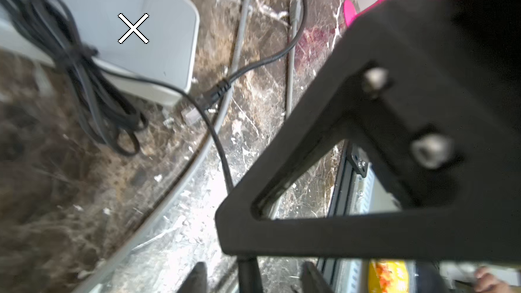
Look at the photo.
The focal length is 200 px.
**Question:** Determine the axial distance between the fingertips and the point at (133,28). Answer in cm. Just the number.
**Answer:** 7.6

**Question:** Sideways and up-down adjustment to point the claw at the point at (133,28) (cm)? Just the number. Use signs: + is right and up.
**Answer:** [-6.9, 10.0]

